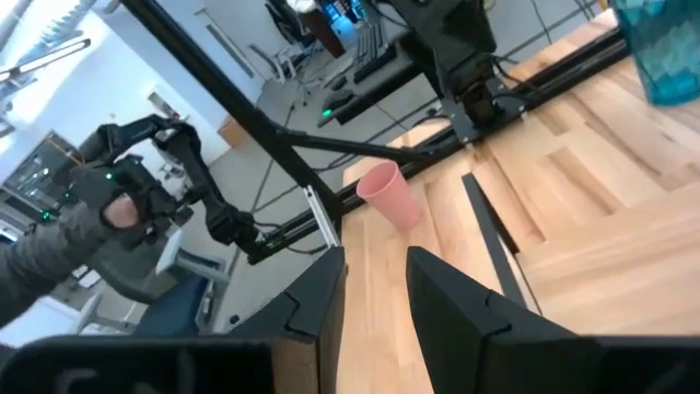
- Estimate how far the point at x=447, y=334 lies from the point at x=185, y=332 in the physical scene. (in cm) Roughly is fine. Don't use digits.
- One hundred seventy-five centimetres
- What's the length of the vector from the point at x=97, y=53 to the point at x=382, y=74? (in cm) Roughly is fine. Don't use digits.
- Five hundred twenty-three centimetres
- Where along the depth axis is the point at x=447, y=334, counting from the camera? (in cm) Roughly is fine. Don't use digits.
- Eight centimetres
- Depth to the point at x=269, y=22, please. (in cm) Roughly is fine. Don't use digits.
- Five hundred forty-nine centimetres
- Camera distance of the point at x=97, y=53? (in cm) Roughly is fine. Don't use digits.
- Four hundred sixty-nine centimetres
